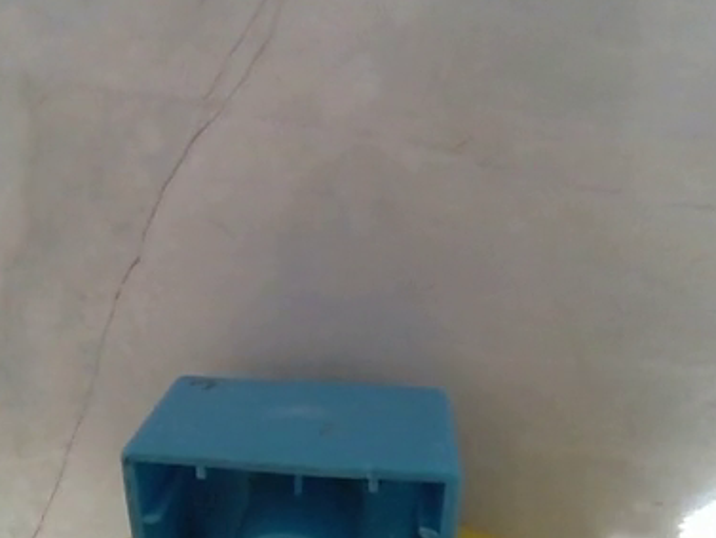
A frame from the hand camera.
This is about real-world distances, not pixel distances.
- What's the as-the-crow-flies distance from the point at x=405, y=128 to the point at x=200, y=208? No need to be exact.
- 3 cm.
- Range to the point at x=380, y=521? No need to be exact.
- 8 cm.
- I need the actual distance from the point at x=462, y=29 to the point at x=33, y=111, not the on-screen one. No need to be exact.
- 5 cm.
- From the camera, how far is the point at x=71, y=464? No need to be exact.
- 10 cm.
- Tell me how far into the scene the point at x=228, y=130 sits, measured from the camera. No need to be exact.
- 9 cm.
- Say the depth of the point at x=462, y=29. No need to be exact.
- 8 cm.
